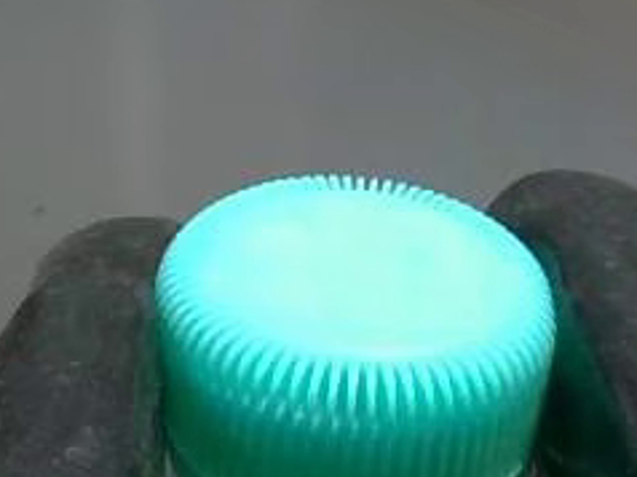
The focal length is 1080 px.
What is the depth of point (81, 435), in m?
0.063
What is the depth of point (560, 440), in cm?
7.3
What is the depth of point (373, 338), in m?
0.071
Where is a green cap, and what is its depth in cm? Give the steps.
Pixel: (354, 322)
Edges: (167, 377), (544, 377)
Size in pixels = 544 - 167 = 377 px
Actual size ≈ 2.5 cm
Distance = focal length · actual size / size in pixels = 1080 · 2.5 / 377 = 7.2 cm
